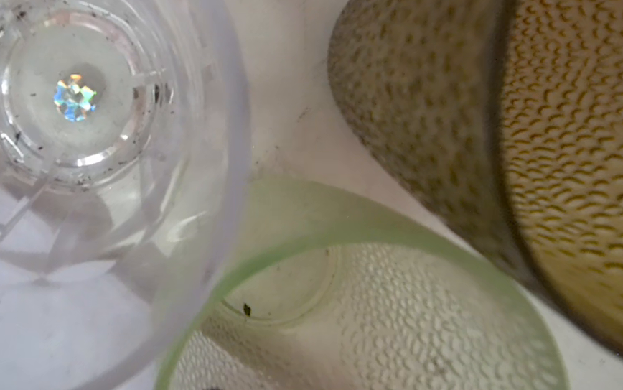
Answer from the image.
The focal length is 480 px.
The spot at pixel [291, 93] lies at roughly 6 inches from the camera.
The spot at pixel [279, 98] has a depth from the camera of 6 inches.
Between the spot at pixel [100, 184] and the spot at pixel [253, 307], the more distant from the lens is the spot at pixel [253, 307].
